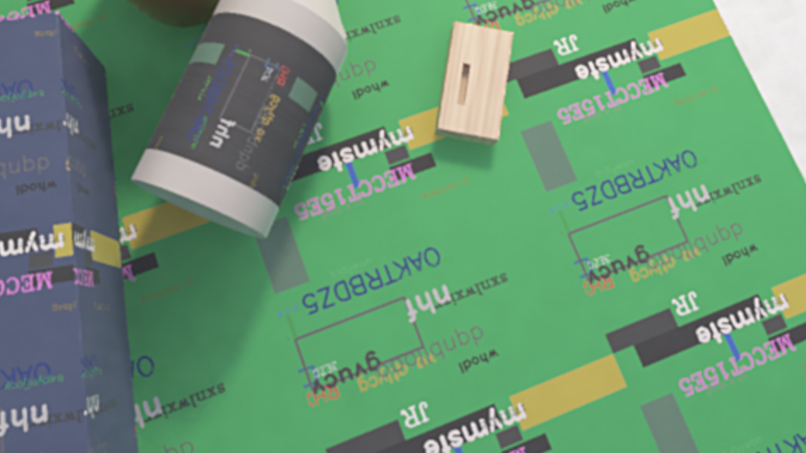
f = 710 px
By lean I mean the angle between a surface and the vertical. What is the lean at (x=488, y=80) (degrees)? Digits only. 90
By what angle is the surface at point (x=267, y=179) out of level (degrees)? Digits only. 53
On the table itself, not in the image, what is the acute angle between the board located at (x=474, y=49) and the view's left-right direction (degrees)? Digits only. 80
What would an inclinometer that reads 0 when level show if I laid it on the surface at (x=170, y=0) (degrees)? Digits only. 87
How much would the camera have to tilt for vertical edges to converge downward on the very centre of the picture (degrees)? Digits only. 10
